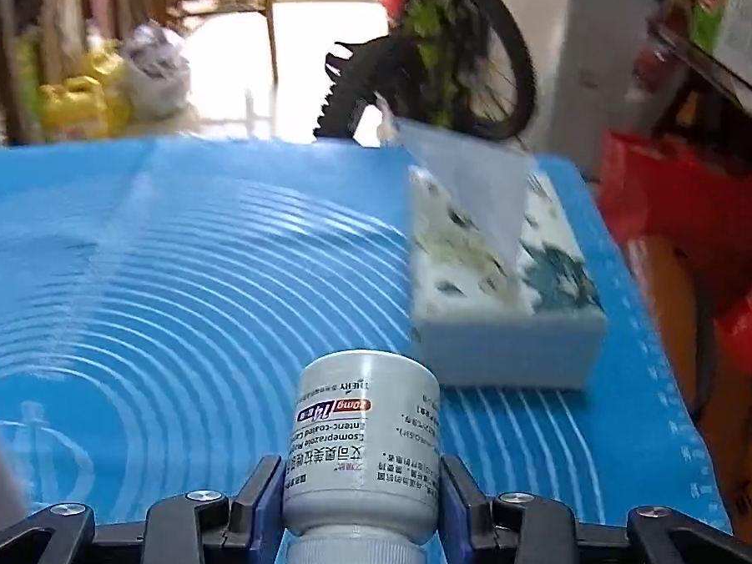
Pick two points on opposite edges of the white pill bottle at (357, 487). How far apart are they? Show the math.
Real size ≈ 3.1 cm
Edges: (283, 485), (439, 490)
Size in the image = √((439 − 283)² + (490 − 485)²) = 156 px
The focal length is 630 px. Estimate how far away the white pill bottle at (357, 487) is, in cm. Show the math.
Distance from the camera = focal length × real size ÷ size in the image = 630 × 3.1 ÷ 156 = 12.5 cm
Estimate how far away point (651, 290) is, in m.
0.582
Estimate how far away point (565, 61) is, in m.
1.244
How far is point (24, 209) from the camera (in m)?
0.435
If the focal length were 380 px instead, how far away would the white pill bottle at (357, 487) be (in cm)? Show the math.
Distance from the camera = focal length × real size ÷ size in the image = 380 × 3.1 ÷ 156 = 7.6 cm
